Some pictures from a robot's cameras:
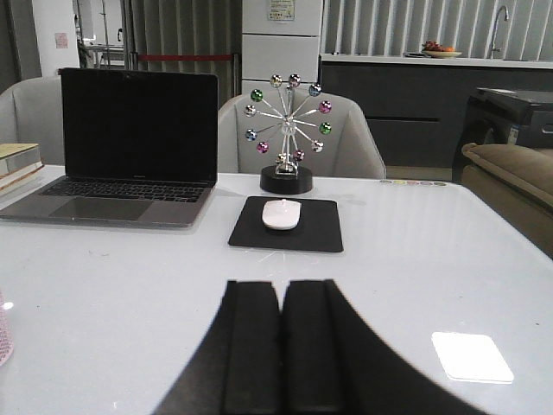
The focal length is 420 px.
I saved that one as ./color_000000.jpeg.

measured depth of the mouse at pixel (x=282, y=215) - 65.1 cm
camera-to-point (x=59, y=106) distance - 120.9 cm
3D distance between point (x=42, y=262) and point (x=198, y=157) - 35.7 cm
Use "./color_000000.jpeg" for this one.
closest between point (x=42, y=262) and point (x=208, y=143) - Point (x=42, y=262)
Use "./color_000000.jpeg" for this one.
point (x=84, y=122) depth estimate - 82.2 cm
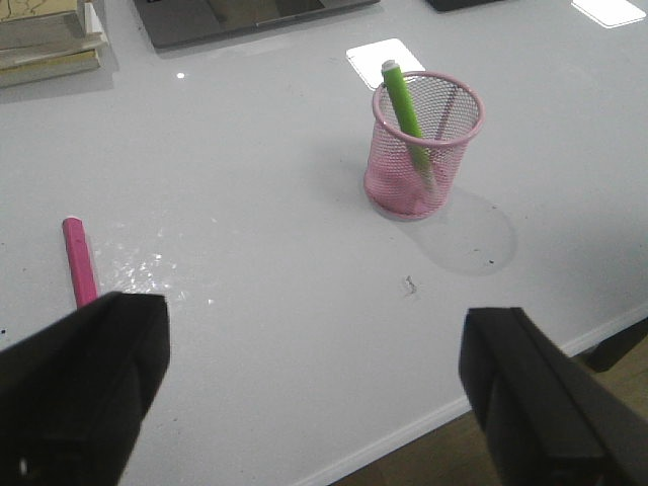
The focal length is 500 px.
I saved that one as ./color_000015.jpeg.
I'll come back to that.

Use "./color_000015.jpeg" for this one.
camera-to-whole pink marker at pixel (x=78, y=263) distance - 39.2 cm
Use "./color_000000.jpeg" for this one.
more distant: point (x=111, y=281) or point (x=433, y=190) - Point (x=433, y=190)
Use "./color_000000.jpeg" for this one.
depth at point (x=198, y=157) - 82.6 cm
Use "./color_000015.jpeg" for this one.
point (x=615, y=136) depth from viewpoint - 53.1 cm
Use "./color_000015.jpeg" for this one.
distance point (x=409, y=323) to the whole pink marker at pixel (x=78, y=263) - 26.4 cm
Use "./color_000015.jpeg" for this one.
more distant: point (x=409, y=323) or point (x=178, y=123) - Point (x=178, y=123)
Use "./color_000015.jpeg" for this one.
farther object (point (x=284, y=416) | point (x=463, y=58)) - Point (x=463, y=58)
